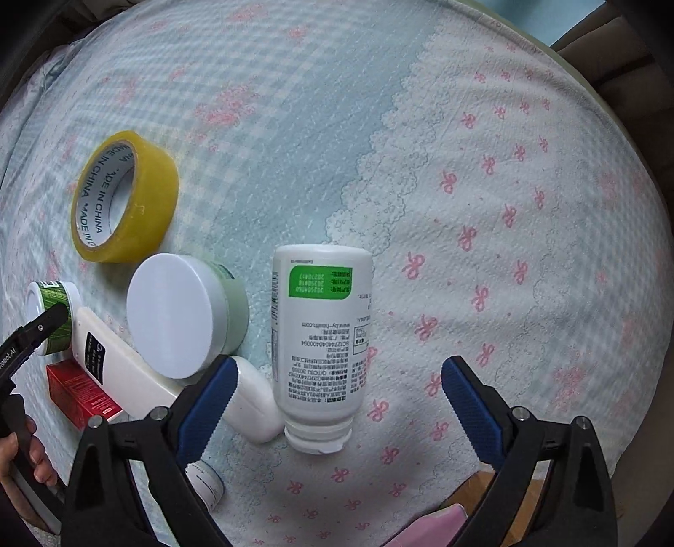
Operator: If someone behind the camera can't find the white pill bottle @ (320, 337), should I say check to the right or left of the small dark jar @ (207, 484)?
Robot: right
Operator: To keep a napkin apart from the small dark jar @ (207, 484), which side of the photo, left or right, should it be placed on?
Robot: right
